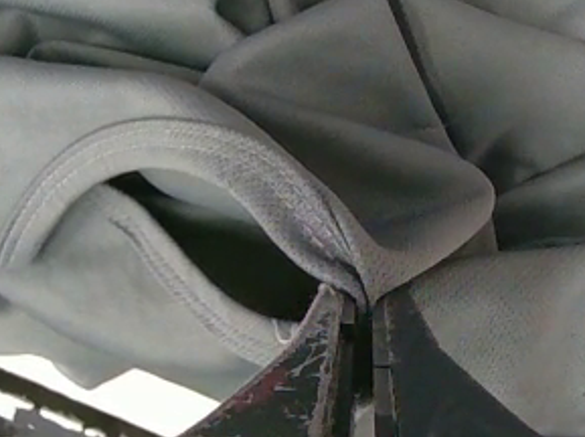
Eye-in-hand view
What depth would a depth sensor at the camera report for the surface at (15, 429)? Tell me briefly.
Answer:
I'd estimate 335mm.
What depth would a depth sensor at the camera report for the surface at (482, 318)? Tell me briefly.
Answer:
I'd estimate 181mm.
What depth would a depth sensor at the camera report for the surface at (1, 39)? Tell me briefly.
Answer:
I'd estimate 245mm.
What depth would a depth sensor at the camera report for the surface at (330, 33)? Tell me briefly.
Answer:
I'd estimate 197mm.
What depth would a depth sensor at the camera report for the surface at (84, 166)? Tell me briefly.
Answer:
I'd estimate 208mm.
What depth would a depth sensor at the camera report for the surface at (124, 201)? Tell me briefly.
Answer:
I'd estimate 211mm.
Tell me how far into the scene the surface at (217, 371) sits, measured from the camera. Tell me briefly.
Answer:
Depth: 236mm.
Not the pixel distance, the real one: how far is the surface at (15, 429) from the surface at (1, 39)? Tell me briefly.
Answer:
It's about 166mm.
